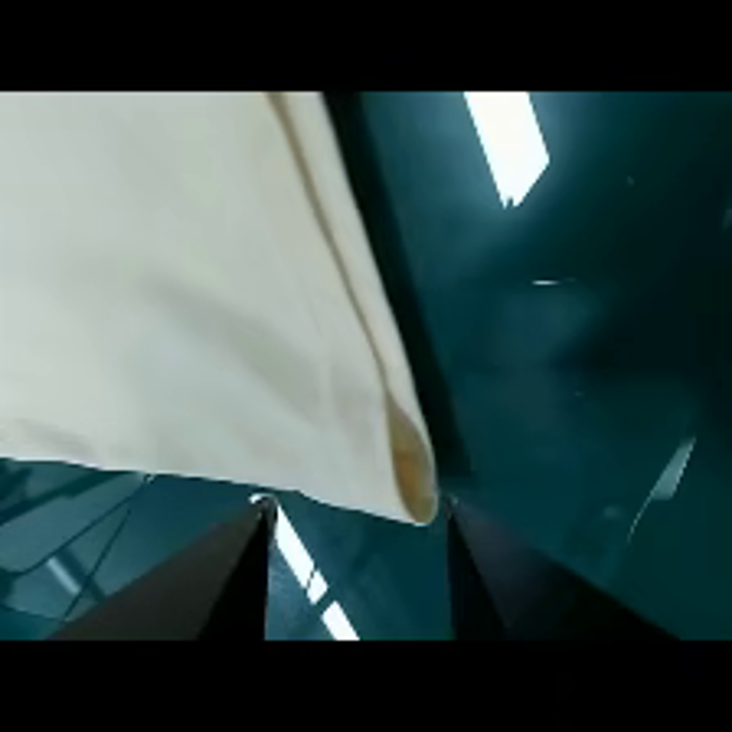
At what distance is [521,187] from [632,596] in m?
0.124

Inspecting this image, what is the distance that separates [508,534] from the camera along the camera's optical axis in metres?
0.143

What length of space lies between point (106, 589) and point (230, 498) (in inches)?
5.67

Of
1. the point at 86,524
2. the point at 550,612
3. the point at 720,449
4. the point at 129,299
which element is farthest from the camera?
the point at 86,524

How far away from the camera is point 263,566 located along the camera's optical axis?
0.154 metres

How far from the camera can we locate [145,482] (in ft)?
1.017

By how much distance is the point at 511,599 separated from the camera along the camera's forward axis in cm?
11.9

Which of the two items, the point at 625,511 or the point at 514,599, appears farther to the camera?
the point at 625,511

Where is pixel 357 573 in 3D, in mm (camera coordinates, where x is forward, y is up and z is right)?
(275, -61, 15)

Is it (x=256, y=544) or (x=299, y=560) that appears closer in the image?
(x=256, y=544)

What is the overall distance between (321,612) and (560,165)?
206 mm

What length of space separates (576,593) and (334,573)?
172mm

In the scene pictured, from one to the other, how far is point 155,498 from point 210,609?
0.656 feet

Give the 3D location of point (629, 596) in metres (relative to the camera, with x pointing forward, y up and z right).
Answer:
(0.216, -0.055, 0.089)

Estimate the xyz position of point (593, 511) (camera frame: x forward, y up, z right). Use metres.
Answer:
(0.203, -0.028, 0.075)

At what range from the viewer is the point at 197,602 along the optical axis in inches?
4.61

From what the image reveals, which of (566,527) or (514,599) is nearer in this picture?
(514,599)

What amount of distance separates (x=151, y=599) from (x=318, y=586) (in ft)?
0.599

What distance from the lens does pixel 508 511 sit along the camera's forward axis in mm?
218

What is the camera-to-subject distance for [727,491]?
18.0 centimetres

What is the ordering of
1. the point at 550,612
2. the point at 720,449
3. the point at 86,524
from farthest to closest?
the point at 86,524, the point at 720,449, the point at 550,612

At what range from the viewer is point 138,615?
111mm

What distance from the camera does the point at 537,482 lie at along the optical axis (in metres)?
0.206
